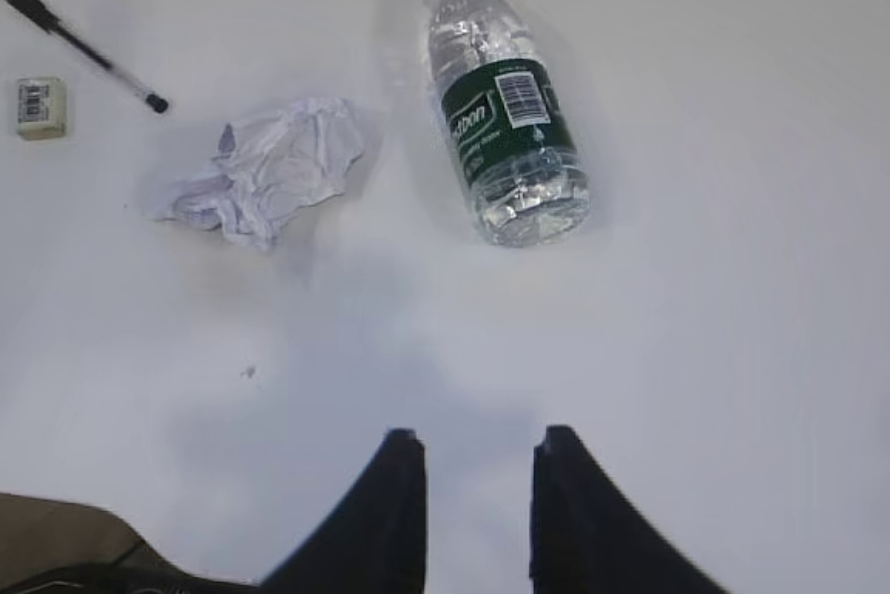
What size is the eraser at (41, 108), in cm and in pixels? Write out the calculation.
Physical size ≈ 3.4 cm
Edge pixels: (41, 77), (41, 139)
Size in the image = 139 - 77 = 62 px
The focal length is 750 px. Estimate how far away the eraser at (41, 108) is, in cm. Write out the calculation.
Depth = focal length × physical size / size in the image = 750 × 3.4 / 62 = 41.1 cm
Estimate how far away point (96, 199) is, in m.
0.411
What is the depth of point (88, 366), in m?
0.382
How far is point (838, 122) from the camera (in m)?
0.463
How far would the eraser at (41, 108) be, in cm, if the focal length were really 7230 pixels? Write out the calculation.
Depth = focal length × physical size / size in the image = 7230 × 3.4 / 62 = 396.5 cm
